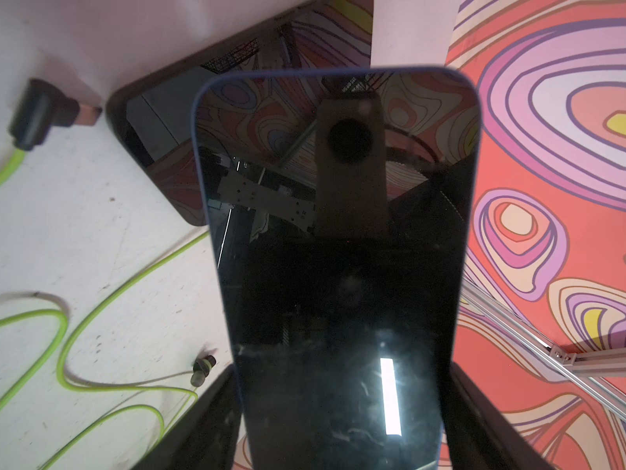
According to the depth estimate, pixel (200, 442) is 7.2 centimetres from the camera.
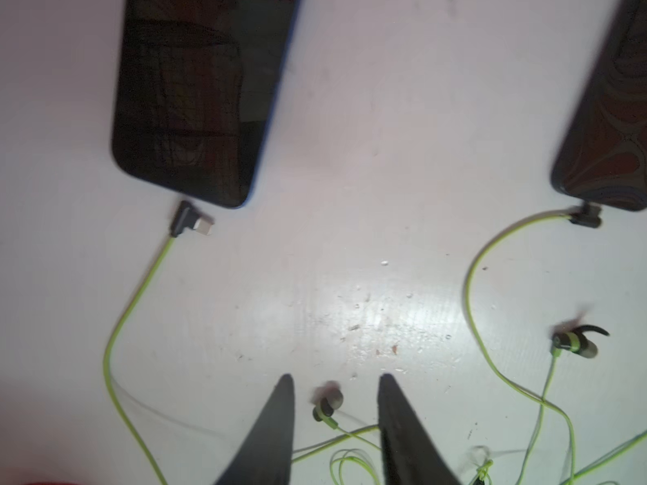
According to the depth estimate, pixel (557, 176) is 15.9 centimetres from the camera.
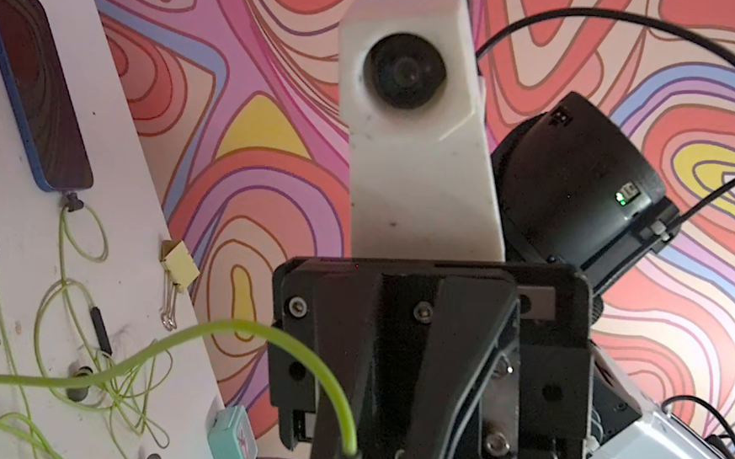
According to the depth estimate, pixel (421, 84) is 15.9 centimetres from the camera.
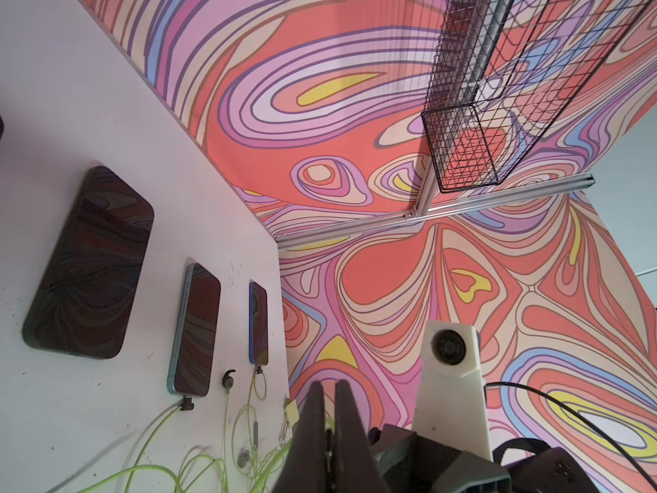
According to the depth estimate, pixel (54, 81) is 22.1 centimetres from the camera.
